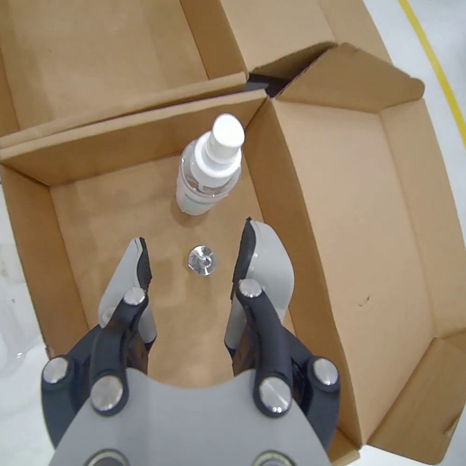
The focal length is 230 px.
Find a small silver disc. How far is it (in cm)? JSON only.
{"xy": [202, 259], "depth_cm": 23.2}
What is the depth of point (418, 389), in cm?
22.1
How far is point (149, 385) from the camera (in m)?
0.059
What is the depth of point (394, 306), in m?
0.230
